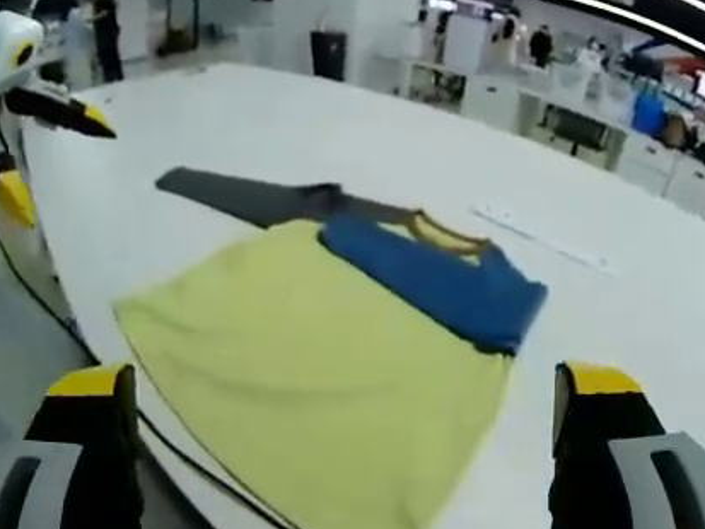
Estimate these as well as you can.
(1) Check which of the yellow-green hem located at (316, 482) and the spot at (74, 63) is farther from the camera. Answer in a sentence.
Solution: That would be the spot at (74, 63).
(2) Which is at a greater distance from the camera, the spot at (577, 110) or the spot at (603, 376)? Answer in a sentence.
Solution: I think the spot at (577, 110).
(3) Need depth of the spot at (372, 328) from the camera. (Unit: inches) Tell me briefly.
Solution: Roughly 14.7 inches from the viewpoint.
(4) Which is the closer of the two, the spot at (301, 342) or the spot at (431, 241)? Answer in a sentence.
Solution: I'd say the spot at (301, 342).
(5) The spot at (74, 63) and the yellow-green hem located at (316, 482): distance? (Unit: inches) Tell me briefly.
Solution: Roughly 234.5 inches.
